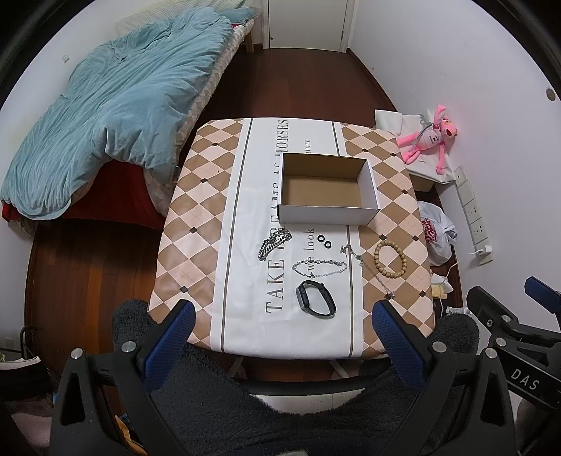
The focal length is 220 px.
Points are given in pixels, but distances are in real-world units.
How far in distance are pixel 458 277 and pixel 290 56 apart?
2.312 m

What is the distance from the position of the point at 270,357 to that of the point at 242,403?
9.9cm

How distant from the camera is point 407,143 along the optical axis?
2.738 ft

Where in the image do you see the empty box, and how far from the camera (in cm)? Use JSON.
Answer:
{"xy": [327, 189], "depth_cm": 44.6}

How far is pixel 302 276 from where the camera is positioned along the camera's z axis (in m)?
0.381

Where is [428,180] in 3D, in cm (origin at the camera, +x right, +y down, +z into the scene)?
(68.5, -27.3, 80.9)

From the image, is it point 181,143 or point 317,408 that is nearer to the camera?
point 317,408

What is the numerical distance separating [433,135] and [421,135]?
0.065 meters

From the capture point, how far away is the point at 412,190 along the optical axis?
45.3 centimetres

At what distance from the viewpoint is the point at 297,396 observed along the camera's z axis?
1.037 ft

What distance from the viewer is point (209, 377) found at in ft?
0.966

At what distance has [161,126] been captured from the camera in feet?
1.366

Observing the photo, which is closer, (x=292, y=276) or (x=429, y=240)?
(x=292, y=276)

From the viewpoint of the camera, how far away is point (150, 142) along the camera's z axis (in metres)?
0.410

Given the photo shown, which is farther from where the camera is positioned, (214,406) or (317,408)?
(317,408)

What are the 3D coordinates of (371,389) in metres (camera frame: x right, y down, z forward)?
(0.164, 0.278, 0.299)

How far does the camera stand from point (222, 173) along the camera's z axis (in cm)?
46.3

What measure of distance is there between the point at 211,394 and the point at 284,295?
8.67 inches
